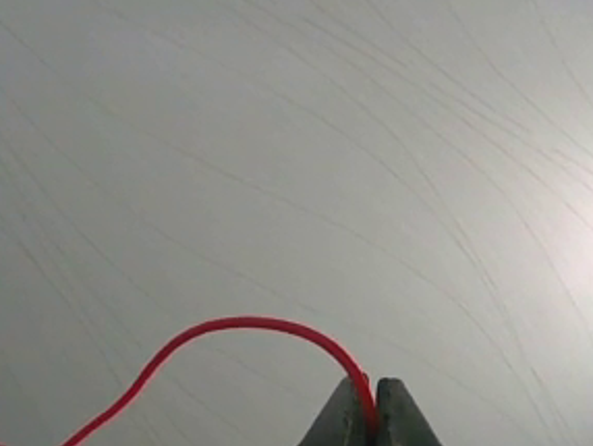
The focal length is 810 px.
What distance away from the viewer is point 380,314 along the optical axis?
90.0 cm

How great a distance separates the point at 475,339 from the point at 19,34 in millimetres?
573

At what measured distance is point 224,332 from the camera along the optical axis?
0.897 meters

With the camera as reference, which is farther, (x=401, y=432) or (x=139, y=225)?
(x=139, y=225)

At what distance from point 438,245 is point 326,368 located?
0.186m

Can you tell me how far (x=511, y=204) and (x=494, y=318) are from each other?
13.2 cm

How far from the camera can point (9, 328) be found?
891 millimetres

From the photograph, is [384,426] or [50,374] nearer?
[384,426]

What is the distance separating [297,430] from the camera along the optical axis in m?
0.925

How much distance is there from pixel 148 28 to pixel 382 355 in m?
0.426

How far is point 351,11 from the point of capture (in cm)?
83.3

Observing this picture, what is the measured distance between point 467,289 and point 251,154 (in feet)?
0.919

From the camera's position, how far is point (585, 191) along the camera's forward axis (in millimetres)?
878

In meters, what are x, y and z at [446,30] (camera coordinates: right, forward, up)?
(0.156, 0.840, 0.198)

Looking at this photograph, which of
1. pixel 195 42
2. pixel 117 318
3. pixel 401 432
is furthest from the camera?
pixel 117 318

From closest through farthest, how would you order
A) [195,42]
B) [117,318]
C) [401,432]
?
[401,432], [195,42], [117,318]

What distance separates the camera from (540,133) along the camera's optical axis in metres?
0.864

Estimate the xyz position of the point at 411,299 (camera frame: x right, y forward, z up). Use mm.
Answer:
(129, 898, -86)

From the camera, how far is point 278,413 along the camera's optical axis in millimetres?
920

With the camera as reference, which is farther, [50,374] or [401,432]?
[50,374]

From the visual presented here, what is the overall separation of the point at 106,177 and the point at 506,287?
448mm

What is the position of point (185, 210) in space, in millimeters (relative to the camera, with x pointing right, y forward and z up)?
(-115, 869, 12)

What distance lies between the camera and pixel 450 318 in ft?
2.963
